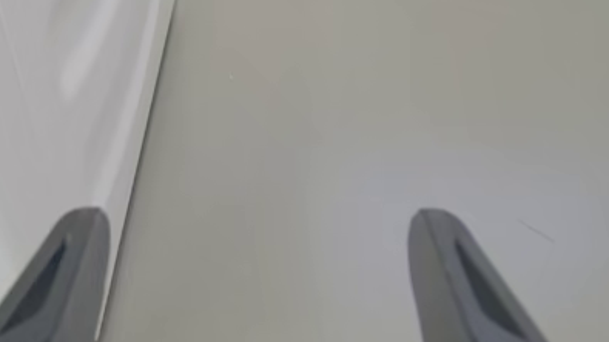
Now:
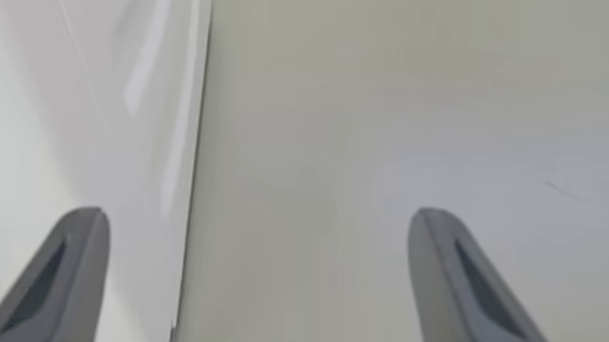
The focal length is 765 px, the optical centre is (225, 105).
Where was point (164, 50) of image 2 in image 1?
[113, 35]
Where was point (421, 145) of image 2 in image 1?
[382, 166]
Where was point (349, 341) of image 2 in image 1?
out of view
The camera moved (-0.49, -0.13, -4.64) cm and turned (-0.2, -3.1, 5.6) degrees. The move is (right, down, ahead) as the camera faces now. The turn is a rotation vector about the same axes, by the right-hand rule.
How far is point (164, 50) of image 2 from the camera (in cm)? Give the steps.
In image 1: (113, 35)
Lens distortion: small
With the camera's turn undone = (113, 35) rotated by (0.2, 3.1, -5.6) degrees = (149, 42)
Shift in x = 149 − 164 = -15 px
Pixels from centre = 149 − 225 = -76 px
Depth = (focal length × move right − pixels from centre × move ahead) / shift = (765 × (-0.49) − (-76) × (-4.64)) / (-15) = (-374.85 − 352.64) / (-15) = -727.49 / (-15) = 48.5 cm
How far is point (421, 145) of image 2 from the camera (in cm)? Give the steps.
In image 1: (382, 166)
Lens distortion: small
With the camera's turn undone = (382, 166) rotated by (0.2, 3.1, -5.6) degrees = (431, 146)
Shift in x = 431 − 421 = 10 px
Pixels from centre = 431 − 225 = 206 px
Depth = (focal length × move right − pixels from centre × move ahead) / shift = (765 × (-0.49) − 206 × (-4.64)) / 10 = (-374.85 − (-955.84)) / 10 = 580.99 / 10 = 58.1 cm
